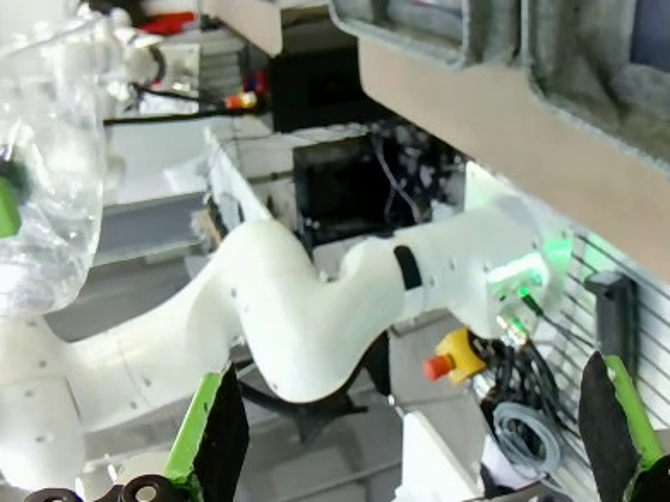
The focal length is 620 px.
So how far away from us is the surface at (259, 167) in this picture?
[A] 5.1 feet [B] 2.5 feet [C] 10.2 feet
[C] 10.2 feet
Give me the depth of the cup at (59, 148).
[A] 1.1 feet [B] 1.9 feet [C] 3.3 feet [D] 0.6 feet
[D] 0.6 feet
How far away does the surface at (300, 180) sit from the point where this was shot?
[A] 9.4 feet [B] 5.3 feet
[A] 9.4 feet
Say the depth of the surface at (266, 76).
[A] 3.8 feet [B] 5.8 feet [C] 13.0 feet [D] 8.7 feet
[B] 5.8 feet
Give me the depth of the surface at (386, 172).
[A] 5.5 feet [B] 16.3 feet [C] 9.5 feet
[C] 9.5 feet
